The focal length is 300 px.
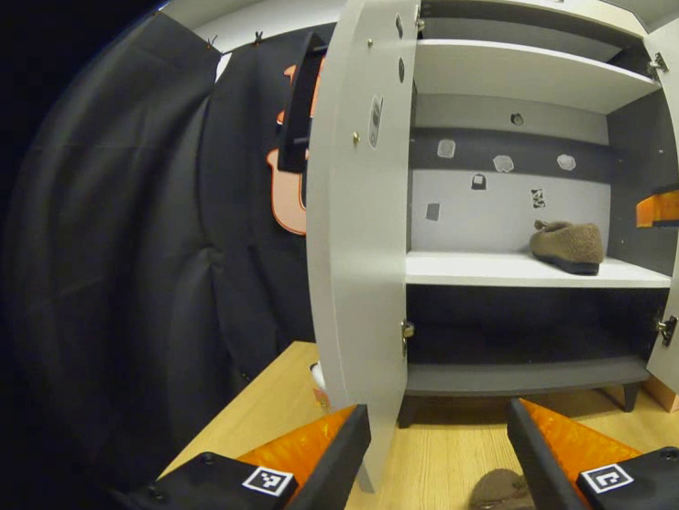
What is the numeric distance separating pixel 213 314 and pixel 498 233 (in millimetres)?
945

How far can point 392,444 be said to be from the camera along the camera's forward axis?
1.389ft

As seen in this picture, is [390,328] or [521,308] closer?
[390,328]

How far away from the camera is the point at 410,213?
0.642 m

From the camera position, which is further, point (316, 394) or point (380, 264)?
point (316, 394)

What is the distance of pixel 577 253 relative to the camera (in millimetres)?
327

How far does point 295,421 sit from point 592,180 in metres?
0.931

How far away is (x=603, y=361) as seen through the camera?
0.348 m

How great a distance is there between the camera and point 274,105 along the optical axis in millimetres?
938

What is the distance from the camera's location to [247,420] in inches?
20.10

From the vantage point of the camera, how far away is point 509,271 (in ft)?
1.269

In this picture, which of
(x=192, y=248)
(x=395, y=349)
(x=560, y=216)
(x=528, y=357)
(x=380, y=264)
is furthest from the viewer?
(x=192, y=248)

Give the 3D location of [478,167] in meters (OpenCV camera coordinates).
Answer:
(0.305, -0.237, 0.593)

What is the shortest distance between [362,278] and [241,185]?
3.106 ft

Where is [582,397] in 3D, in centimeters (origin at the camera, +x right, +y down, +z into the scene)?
(50.2, 36.4, 40.2)

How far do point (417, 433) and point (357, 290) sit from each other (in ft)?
1.435

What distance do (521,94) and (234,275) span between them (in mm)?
1080

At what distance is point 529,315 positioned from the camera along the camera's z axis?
0.594 meters

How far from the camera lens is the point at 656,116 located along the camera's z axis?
9.68 inches

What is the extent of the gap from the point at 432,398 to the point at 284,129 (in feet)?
2.026

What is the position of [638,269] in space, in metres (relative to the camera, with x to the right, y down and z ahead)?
(0.553, 0.021, 0.337)

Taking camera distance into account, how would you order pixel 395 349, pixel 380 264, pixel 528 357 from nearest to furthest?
pixel 380 264, pixel 395 349, pixel 528 357

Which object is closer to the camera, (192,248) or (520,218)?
(520,218)
